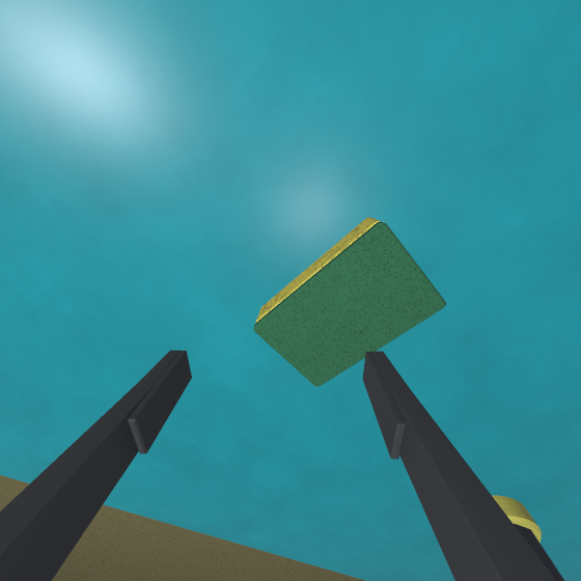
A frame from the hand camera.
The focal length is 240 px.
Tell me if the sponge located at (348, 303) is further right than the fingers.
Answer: Yes
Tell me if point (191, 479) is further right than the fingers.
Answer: No
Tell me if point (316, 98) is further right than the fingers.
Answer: Yes
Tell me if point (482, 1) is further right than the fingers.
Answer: Yes
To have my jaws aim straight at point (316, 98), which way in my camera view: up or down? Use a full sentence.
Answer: Going by the hand-eye camera, the hand must shift toward point (316, 98) up.
